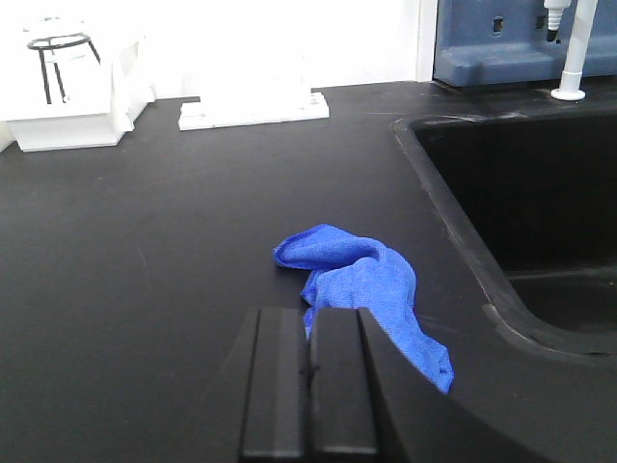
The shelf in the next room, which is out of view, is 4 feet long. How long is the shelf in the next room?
The shelf in the next room is 4 feet long.
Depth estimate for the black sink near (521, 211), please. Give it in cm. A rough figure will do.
73 centimetres
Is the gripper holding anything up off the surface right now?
No, the gripper does not appear to be holding anything up.
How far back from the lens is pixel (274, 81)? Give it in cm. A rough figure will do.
69 centimetres
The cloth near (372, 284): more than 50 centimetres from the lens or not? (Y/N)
N
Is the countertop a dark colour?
Yes, the countertop is dark.
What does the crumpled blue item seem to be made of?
Soft fabric
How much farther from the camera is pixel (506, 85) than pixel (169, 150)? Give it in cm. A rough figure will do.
11 centimetres
